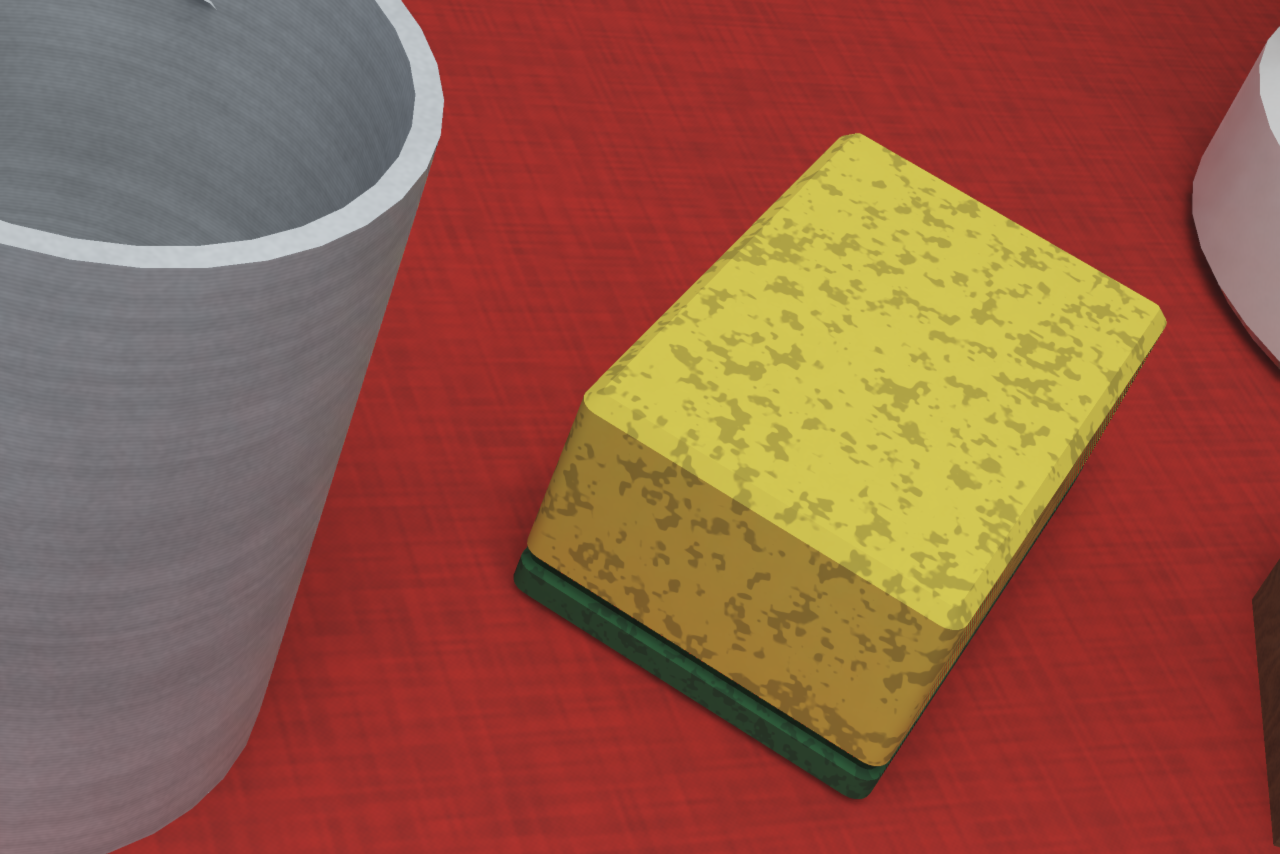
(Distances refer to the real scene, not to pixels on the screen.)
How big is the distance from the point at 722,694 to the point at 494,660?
0.099ft

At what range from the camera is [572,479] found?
1.074 ft

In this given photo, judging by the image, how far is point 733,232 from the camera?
0.418 metres

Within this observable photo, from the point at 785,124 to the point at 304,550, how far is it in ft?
0.606

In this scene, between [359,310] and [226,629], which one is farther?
[226,629]

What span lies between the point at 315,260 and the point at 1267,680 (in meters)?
0.189

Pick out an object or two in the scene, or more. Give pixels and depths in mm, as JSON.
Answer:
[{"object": "sponge", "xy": [835, 457], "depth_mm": 325}]

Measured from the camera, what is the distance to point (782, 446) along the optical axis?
32.3 centimetres

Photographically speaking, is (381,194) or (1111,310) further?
(1111,310)

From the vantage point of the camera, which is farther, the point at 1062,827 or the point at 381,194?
the point at 1062,827

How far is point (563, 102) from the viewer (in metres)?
0.430

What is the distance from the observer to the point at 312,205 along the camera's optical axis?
0.290 metres

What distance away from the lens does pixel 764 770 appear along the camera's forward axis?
0.333 meters

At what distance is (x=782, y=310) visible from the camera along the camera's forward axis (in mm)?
344

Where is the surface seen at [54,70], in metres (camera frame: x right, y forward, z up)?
(-0.068, 0.293, 0.041)

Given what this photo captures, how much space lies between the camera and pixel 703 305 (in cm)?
34.0

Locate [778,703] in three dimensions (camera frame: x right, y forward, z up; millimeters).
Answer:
(18, 330, -36)

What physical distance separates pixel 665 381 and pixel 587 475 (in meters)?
0.016
